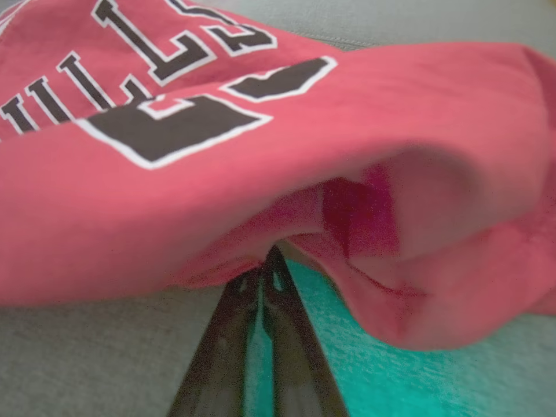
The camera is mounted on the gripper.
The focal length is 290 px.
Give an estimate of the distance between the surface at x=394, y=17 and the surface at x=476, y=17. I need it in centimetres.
10.7 cm.
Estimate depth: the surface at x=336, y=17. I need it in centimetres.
38.5 cm.
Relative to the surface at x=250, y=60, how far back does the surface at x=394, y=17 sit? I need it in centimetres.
25.9 cm.
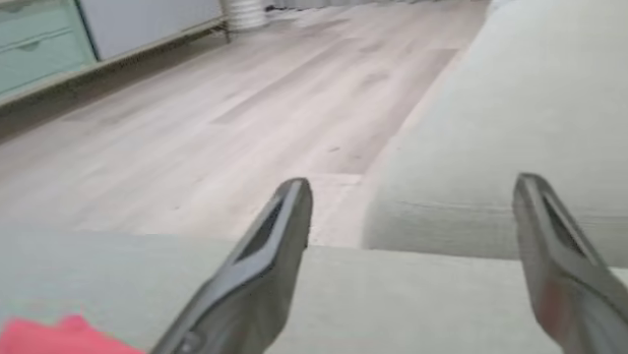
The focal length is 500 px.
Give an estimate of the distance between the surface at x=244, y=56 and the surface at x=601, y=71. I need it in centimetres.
229.1 cm.
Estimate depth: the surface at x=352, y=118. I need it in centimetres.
166.4 cm.
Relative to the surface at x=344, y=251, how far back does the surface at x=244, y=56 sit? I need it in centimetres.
231.9 cm.
